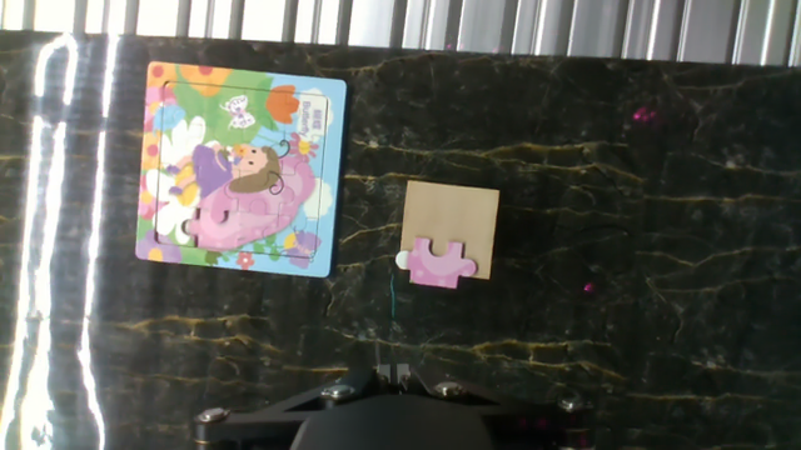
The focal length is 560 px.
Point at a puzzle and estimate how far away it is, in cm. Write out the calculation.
Location: (245, 126)
Opposite edges: (230, 268), (248, 71)
Size in the image = √((248 − 230)² + (268 − 71)²) = 198 px
Physical size ≈ 14.7 cm
Depth = focal length × physical size ÷ size in the image = 560 × 14.7 ÷ 198 = 41.6 cm
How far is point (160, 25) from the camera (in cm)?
42.4
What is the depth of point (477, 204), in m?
0.360
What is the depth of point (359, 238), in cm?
42.7
